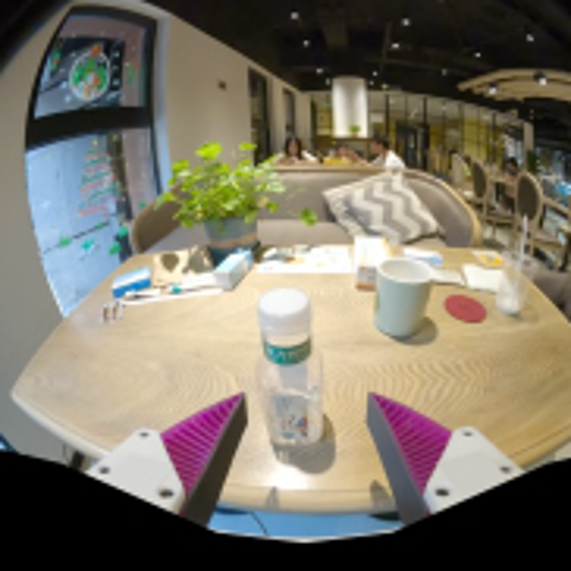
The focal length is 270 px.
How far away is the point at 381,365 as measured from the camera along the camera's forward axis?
1.112ft

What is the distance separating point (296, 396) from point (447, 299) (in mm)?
388

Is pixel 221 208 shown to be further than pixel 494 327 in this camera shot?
Yes

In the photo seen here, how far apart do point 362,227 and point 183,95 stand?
1784mm

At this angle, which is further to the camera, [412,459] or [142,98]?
[142,98]

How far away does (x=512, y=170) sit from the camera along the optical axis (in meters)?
2.745

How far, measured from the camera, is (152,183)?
1.741 m

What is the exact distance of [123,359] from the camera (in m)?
0.380

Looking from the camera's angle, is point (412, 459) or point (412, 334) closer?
point (412, 459)

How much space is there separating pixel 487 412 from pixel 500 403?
2.8 centimetres

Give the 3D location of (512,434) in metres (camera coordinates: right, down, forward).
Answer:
(0.263, 0.174, 0.195)

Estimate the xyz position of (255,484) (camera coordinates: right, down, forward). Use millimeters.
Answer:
(-33, 192, 212)

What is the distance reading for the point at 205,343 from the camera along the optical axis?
409 mm

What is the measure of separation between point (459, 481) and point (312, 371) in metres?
0.162

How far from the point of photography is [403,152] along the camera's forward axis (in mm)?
5218

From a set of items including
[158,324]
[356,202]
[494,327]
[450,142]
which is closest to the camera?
[494,327]

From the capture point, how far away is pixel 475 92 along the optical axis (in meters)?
3.679

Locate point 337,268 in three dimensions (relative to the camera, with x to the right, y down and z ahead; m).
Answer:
(0.114, -0.039, 0.598)

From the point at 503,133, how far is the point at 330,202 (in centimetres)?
648.9

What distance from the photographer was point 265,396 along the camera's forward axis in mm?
224

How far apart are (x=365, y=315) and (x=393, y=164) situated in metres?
2.601

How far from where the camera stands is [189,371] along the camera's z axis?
1.170 ft

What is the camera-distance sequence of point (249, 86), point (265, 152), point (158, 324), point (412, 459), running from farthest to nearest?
1. point (265, 152)
2. point (249, 86)
3. point (158, 324)
4. point (412, 459)
